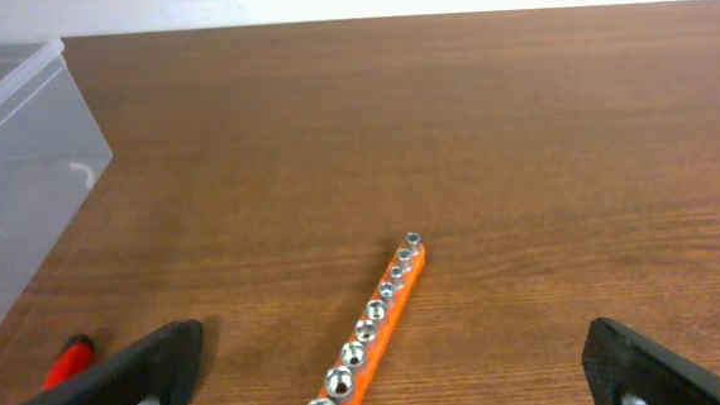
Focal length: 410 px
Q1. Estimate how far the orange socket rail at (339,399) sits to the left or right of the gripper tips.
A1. 0.023 m to the left

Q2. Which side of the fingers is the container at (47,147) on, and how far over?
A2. 0.226 m to the left

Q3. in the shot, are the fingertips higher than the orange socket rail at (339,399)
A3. yes

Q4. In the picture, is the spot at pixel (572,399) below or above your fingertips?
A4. below

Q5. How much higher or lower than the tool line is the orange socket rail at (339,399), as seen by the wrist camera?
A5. 0.085 m down

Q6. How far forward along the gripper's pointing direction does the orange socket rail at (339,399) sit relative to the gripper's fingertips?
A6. 0.050 m

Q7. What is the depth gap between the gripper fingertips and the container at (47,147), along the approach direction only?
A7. 0.182 m

